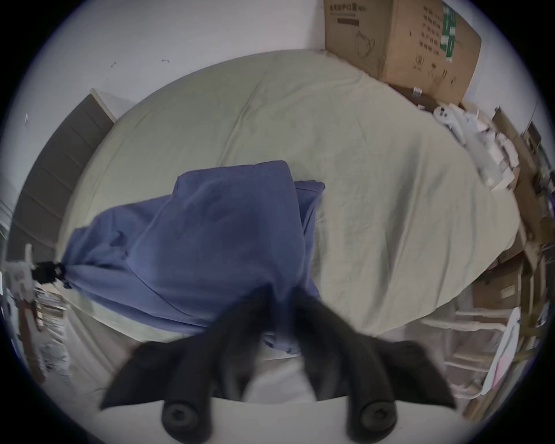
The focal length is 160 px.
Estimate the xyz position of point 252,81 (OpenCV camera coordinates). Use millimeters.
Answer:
(-73, -420, 366)

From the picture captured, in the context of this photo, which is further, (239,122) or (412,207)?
(239,122)

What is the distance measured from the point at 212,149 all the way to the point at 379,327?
353 millimetres

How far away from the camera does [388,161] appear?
0.210m

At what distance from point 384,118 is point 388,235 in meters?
0.270

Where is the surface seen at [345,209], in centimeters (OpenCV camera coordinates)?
(8.3, -1.6, 18.7)

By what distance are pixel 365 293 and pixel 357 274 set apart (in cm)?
2.4

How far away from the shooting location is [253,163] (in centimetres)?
22.7

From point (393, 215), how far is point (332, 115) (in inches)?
8.53

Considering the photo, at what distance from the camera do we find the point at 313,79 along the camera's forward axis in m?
0.339

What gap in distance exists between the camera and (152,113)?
1.354ft

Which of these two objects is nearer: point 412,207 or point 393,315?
point 393,315

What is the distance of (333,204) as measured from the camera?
0.191 meters

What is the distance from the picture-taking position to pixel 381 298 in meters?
0.145

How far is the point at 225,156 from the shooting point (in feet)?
0.782

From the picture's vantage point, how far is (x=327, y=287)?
158 millimetres

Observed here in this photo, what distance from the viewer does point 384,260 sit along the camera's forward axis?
6.25 inches

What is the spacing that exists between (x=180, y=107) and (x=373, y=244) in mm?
598

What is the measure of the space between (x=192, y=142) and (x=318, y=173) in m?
0.248

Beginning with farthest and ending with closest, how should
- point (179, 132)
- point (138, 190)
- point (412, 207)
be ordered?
point (179, 132), point (138, 190), point (412, 207)

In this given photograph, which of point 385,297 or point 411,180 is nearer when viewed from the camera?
point 385,297

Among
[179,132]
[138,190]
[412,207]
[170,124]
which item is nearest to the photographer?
[412,207]

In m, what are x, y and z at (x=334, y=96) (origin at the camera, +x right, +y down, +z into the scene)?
(0.133, -0.289, 0.291)
